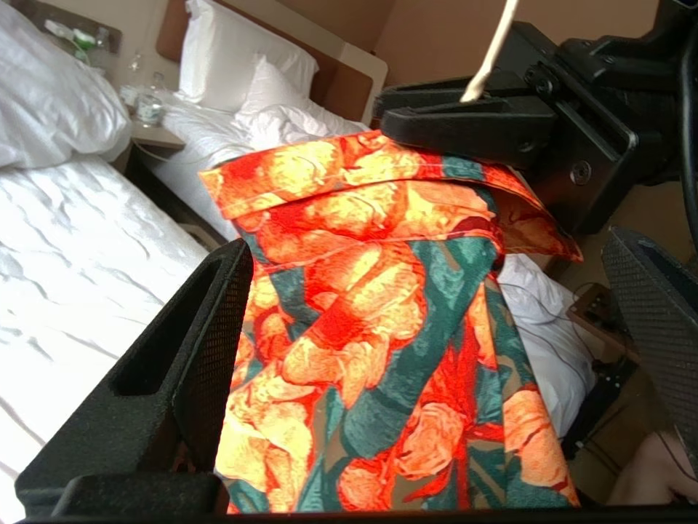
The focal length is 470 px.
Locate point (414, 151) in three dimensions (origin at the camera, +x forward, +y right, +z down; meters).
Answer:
(0.179, 0.025, -0.042)

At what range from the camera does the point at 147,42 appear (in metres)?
1.904

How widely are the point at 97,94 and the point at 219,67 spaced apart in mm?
1058

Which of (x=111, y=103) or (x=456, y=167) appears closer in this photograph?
(x=456, y=167)

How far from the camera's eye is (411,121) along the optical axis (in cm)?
16.7

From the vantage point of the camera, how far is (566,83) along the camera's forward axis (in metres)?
0.186

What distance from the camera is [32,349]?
1.854 ft

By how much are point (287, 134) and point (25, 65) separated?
37.34 inches

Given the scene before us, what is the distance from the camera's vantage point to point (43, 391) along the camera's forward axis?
519 mm

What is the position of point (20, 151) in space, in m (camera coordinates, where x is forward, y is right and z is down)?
(0.869, -0.579, -0.196)

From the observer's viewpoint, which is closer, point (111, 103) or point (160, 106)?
point (111, 103)

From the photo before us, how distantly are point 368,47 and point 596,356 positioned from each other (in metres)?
2.236

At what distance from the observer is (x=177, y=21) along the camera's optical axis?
1.939 meters

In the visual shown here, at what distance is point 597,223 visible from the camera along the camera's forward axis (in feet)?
0.605

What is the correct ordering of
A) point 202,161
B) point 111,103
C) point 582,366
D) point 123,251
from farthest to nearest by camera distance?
point 202,161
point 582,366
point 111,103
point 123,251

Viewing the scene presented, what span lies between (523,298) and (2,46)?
1.353m

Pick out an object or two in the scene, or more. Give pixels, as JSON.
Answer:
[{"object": "hook", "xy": [490, 50]}, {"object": "shirt", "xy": [370, 312]}]

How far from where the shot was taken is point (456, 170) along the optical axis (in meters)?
0.178
